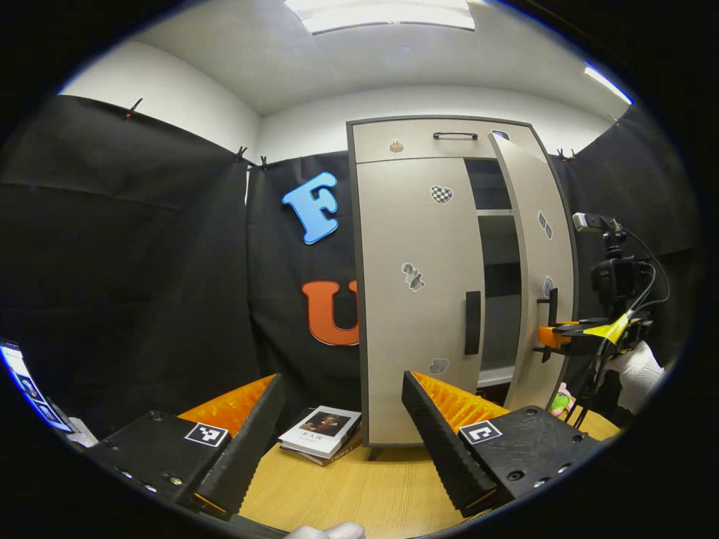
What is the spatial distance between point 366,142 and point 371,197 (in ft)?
0.57

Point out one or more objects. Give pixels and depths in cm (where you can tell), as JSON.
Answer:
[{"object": "shelf", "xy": [495, 213], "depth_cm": 46.6}, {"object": "thin handle", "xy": [454, 136], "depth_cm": 47.3}, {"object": "wooden tabletop", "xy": [357, 494]}]

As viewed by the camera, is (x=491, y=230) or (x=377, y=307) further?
(x=491, y=230)

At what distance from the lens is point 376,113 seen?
4.446 ft

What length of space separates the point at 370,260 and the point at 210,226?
70.7 cm

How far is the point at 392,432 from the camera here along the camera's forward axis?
0.47 metres

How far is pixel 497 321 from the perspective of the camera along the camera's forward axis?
2.249 feet

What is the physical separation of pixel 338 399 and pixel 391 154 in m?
1.09

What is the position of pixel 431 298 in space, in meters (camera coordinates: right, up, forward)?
(0.146, -0.066, 0.469)

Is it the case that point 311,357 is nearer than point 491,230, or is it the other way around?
point 491,230

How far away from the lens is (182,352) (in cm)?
61.1

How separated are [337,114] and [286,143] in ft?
1.47

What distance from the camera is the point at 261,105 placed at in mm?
1468

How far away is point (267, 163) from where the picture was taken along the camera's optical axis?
3.539ft

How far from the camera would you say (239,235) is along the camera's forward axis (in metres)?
0.94

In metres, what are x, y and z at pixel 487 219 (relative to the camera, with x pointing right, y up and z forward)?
(0.308, 0.135, 0.505)

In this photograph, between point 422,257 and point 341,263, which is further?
point 341,263

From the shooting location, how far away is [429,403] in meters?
0.10
